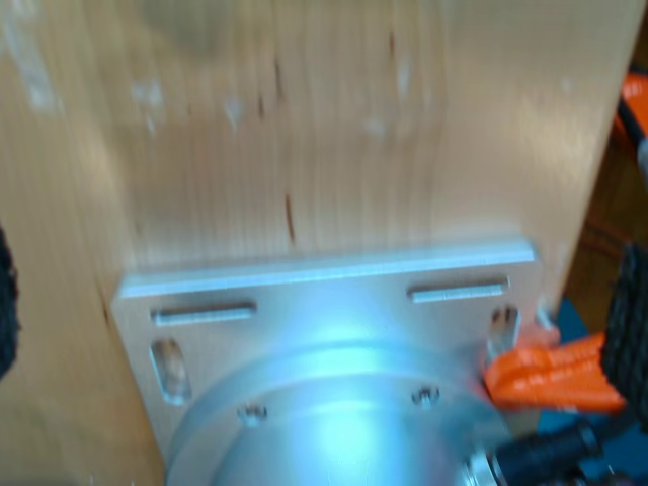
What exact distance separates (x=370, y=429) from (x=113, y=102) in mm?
119

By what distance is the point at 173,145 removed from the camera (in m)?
0.15

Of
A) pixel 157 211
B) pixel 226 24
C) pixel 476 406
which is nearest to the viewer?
pixel 226 24

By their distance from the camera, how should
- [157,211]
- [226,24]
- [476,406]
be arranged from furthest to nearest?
[476,406] → [157,211] → [226,24]

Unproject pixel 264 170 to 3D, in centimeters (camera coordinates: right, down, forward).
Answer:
(-1.8, -1.8, 16.2)

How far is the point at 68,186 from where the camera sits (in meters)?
0.16

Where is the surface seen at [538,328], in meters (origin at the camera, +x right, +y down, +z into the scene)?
(0.067, 0.028, 0.201)

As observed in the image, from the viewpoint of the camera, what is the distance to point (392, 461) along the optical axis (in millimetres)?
188

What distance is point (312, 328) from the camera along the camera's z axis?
0.623 ft

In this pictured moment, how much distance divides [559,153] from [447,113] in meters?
0.04

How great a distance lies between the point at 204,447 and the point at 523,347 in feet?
0.36

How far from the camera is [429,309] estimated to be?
0.624 feet

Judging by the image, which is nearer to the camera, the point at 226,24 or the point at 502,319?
the point at 226,24

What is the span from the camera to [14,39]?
0.449 feet

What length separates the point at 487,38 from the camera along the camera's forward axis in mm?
146

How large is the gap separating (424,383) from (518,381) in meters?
0.03

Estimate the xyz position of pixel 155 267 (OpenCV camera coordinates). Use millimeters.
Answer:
(-51, 8, 178)

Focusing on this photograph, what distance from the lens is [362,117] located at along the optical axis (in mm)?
156

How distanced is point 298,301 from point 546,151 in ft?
0.27

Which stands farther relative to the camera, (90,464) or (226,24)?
(90,464)

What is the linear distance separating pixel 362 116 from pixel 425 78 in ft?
0.06

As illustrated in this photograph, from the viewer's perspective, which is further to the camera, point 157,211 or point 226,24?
point 157,211

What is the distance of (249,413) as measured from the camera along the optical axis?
0.20 m
